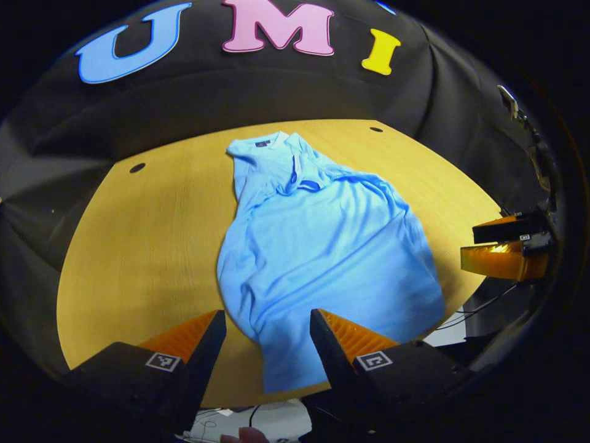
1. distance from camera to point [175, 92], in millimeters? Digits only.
354
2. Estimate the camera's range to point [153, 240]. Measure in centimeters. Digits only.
24.7
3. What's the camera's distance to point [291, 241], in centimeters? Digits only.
25.0
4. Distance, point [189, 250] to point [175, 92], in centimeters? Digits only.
50.1
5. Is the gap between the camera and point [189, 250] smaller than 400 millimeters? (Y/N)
Y.
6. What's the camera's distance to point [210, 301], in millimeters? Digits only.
191
